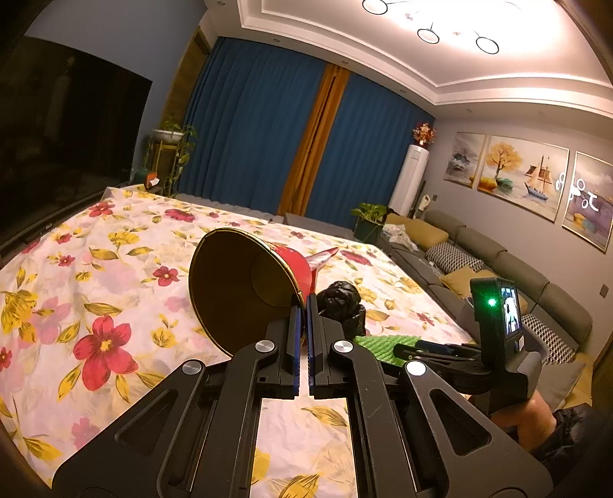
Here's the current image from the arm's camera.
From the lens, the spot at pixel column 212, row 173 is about 291.9 cm away.
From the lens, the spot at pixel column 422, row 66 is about 205.4 cm away.
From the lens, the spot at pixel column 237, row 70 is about 242.4 cm away.
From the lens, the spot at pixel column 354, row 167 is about 323.8 cm away.
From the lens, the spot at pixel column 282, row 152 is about 299.9 cm away.
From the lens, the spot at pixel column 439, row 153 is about 298.4 cm away.
